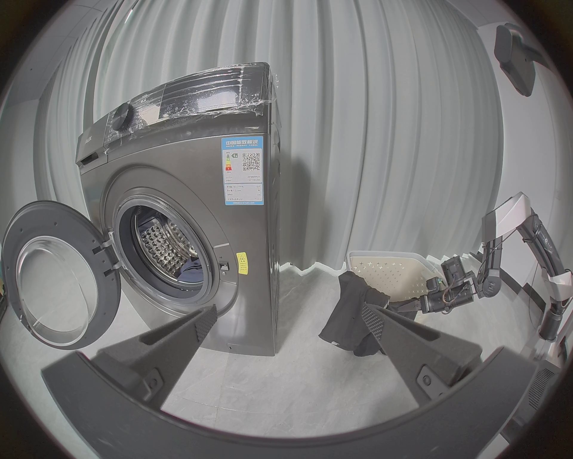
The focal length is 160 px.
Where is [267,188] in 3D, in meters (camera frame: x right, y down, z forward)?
(-0.030, -0.068, 0.249)

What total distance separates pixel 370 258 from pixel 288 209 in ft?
1.651

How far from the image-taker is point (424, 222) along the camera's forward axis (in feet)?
3.093

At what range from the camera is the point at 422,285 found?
1.682 ft

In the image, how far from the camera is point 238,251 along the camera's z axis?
0.297 meters

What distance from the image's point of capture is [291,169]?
81.5cm

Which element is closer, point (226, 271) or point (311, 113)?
point (226, 271)

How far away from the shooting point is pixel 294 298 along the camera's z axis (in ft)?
2.667

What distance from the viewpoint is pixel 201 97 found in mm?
178

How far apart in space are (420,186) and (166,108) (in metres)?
1.278

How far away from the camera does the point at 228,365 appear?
0.460 m

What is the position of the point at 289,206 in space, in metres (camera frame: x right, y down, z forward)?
(0.022, -0.133, 0.882)

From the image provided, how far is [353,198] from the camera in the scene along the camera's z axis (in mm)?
800

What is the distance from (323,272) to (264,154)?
0.942 metres

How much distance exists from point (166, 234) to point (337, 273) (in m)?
1.027

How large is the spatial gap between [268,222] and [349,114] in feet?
2.548

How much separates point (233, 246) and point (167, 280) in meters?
0.360

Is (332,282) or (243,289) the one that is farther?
(332,282)

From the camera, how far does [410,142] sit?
0.682 m

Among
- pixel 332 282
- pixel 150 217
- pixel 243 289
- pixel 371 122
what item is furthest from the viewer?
pixel 332 282

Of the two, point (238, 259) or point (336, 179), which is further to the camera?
point (336, 179)

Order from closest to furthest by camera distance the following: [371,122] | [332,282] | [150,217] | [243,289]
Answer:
[243,289], [150,217], [371,122], [332,282]

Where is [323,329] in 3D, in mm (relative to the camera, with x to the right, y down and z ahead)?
(139, 369, 500)
